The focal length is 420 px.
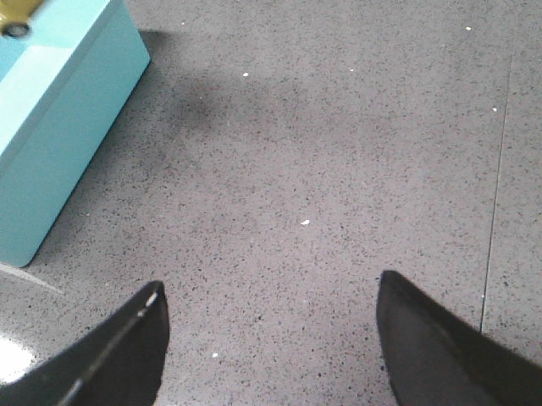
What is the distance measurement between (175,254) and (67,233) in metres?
0.13

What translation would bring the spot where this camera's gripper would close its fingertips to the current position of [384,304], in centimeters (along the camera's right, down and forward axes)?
(2.7, -0.3, -0.9)

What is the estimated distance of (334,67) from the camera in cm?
47.3

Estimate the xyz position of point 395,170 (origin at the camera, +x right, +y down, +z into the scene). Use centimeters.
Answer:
(12.0, -2.1, 39.2)

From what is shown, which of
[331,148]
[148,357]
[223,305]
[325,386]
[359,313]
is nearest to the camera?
[148,357]

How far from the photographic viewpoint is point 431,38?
1.514 feet

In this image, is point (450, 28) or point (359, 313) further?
point (450, 28)

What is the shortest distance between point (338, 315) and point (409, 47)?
0.30m

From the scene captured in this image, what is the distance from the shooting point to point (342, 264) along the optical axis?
14.15 inches

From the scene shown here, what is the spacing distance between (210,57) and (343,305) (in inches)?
13.76

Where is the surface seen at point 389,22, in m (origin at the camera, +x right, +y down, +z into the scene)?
(0.140, -0.199, 0.488)

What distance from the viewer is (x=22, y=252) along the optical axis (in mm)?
416

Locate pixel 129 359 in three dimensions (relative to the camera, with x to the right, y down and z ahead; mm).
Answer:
(-28, 34, 86)

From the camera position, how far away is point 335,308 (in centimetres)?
34.3

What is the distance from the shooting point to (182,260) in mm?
396

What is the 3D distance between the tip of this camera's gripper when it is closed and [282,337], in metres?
0.24

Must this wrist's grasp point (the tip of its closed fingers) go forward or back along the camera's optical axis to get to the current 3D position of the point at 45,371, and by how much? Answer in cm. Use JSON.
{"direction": "back", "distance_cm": 4.4}

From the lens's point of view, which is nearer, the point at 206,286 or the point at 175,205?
the point at 206,286

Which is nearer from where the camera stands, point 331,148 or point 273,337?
point 273,337

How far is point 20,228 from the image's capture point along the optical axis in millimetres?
407

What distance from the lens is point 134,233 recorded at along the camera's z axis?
42.3 cm

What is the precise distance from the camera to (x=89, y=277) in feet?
1.34

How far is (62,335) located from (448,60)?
1.536ft

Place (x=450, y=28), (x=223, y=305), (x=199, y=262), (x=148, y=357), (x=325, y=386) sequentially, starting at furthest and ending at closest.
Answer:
(x=450, y=28) → (x=199, y=262) → (x=223, y=305) → (x=325, y=386) → (x=148, y=357)

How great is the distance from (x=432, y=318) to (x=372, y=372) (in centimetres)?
25.6

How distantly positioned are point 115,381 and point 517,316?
32.0 cm

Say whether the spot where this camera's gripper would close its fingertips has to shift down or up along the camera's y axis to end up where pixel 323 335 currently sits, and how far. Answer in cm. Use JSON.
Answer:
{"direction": "down", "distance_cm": 8.2}
